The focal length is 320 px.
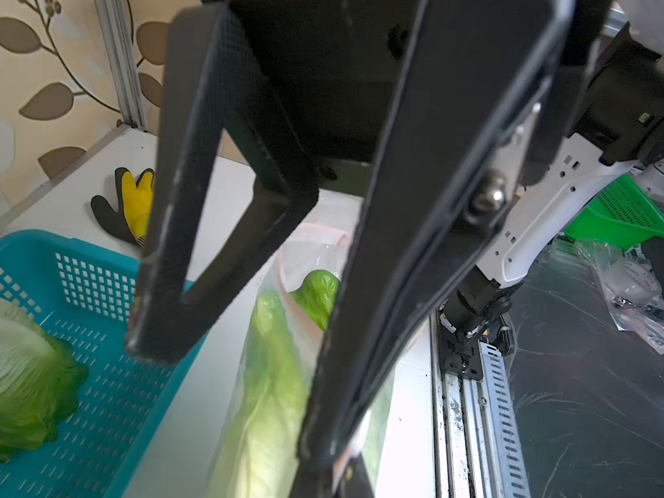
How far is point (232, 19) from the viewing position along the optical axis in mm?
77

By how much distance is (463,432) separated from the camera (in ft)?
1.50

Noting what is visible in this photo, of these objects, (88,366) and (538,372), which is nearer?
(88,366)

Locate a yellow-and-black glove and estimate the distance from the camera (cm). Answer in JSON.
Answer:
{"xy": [133, 206], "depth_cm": 53.4}

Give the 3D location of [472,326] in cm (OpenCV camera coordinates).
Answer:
(23.1, 11.9, 52.4)

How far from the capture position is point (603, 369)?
58.2cm

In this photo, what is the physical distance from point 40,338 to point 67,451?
0.14 metres

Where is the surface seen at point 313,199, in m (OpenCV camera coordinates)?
(-0.008, -0.018, 0.129)

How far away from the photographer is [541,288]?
68.7cm

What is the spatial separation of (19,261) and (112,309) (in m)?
0.11

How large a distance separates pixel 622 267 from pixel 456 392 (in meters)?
0.57

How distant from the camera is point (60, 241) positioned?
15.06 inches

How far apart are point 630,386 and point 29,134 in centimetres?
112.0

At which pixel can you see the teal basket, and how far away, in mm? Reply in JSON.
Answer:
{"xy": [96, 291], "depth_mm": 408}

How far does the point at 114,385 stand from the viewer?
39.2 cm

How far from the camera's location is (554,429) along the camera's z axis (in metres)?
0.49

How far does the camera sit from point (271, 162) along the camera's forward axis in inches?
4.26

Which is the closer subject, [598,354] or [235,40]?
[235,40]

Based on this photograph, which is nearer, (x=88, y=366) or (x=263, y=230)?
(x=263, y=230)
